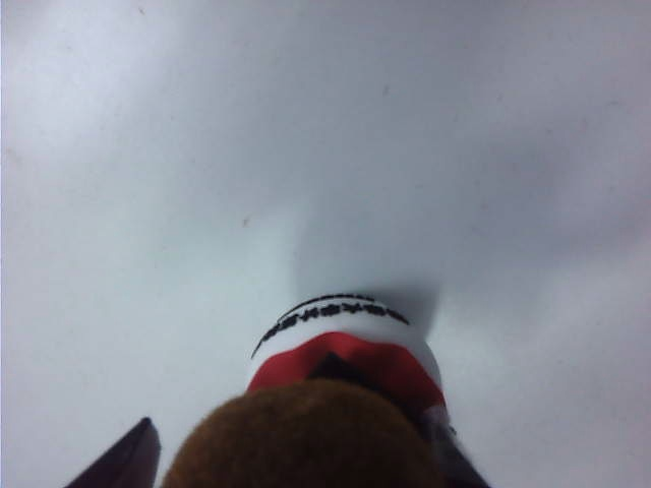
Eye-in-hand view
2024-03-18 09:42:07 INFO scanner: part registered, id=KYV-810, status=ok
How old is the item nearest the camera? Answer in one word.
Unknown
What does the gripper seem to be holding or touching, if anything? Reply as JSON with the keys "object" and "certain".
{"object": "brown rounded item at the bottom edge", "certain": false}
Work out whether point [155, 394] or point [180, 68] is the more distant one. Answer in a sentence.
Point [155, 394] lies farther out.
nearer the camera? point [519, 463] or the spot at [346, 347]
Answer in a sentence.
The spot at [346, 347] is nearer.
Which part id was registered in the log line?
The registered part id is KYV-810.
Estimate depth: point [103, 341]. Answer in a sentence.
Point [103, 341] sits about 18.1 centimetres away.
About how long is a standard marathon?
About 42.2 kilometres
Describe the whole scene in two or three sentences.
The view is mostly a plain pale surface with a few tiny specks and soft shadows. At the bottom is a brown rounded shape, and just beyond it is a curved white and red part with a band of black writing-like marks. Dark parts show at the lower edge, on either side of the brown shape.
